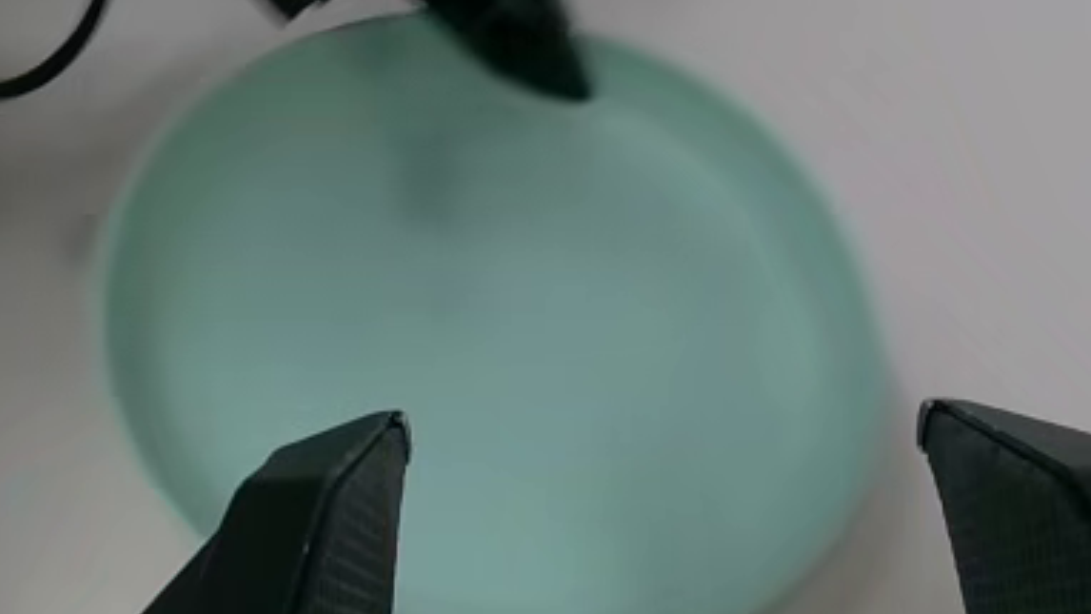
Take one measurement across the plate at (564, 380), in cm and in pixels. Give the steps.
Actual size ~ 19.7 cm
Edges: (172, 131), (828, 547)
Apparent size = sqrt((828 - 172)**2 + (547 - 131)**2) = 777 px
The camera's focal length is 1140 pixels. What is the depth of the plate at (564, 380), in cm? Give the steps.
Depth = focal length * actual size / apparent size = 1140 * 19.7 / 777 = 28.9 cm
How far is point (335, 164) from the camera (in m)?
0.31
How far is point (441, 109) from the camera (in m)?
0.32
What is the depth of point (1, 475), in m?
0.25
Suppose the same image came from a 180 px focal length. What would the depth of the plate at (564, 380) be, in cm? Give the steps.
Depth = focal length * actual size / apparent size = 180 * 19.7 / 777 = 4.6 cm
